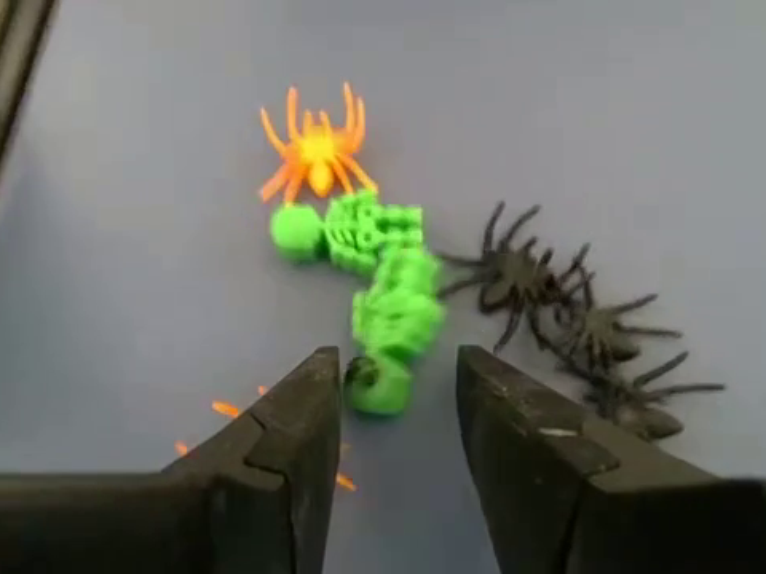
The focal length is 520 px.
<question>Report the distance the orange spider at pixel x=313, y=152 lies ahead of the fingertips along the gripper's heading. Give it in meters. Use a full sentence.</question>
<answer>The forward offset of the orange spider at pixel x=313, y=152 from the gripper's fingertips along the gripper's pointing direction is 0.036 m.</answer>
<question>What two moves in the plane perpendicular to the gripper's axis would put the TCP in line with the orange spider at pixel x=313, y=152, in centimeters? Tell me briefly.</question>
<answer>You'd move 2.0 cm to the left and 4.1 cm up.</answer>
